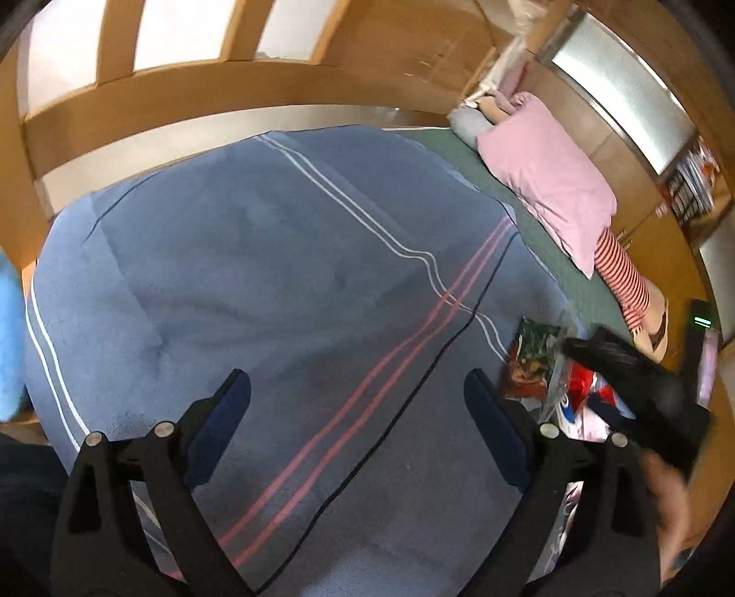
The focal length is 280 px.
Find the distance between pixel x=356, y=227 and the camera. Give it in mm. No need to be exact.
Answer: About 273 mm.
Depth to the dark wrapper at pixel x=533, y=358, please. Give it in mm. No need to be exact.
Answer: About 252 mm.
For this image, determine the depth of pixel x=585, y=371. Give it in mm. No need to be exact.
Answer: About 266 mm.
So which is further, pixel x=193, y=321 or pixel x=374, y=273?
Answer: Pixel x=374, y=273.
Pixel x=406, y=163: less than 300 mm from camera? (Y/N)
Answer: N.
